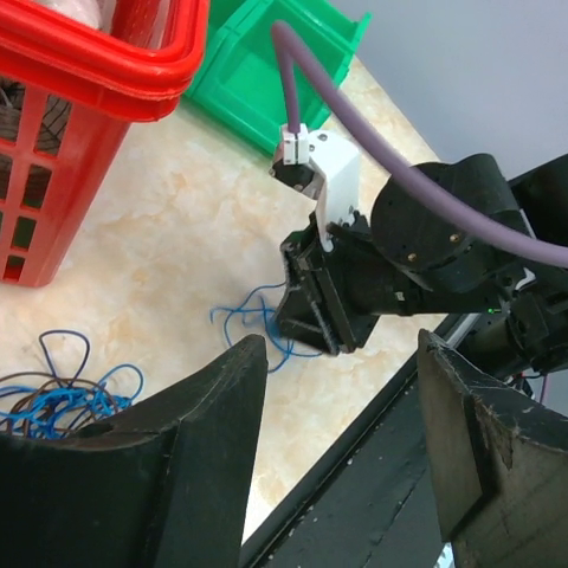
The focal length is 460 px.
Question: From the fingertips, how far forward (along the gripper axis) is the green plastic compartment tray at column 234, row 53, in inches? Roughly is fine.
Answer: 16 inches

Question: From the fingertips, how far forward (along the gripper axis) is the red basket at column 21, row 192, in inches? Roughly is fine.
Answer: 4 inches

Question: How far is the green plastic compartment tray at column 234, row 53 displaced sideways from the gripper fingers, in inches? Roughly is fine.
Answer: 4 inches left

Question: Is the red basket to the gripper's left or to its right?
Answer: Left

